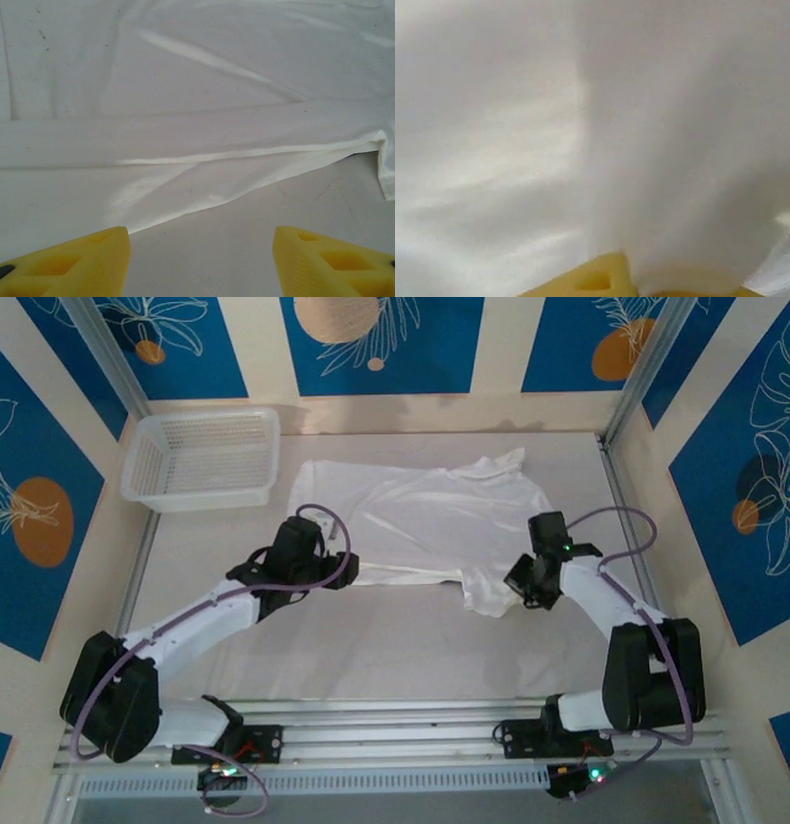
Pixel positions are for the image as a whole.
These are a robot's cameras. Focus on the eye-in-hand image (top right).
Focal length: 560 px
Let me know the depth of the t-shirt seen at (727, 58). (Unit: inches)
4.7
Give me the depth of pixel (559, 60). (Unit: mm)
134
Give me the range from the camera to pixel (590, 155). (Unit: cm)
13.9
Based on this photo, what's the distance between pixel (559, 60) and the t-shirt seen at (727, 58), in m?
0.040
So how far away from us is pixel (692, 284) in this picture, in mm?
81
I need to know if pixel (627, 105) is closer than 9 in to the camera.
yes
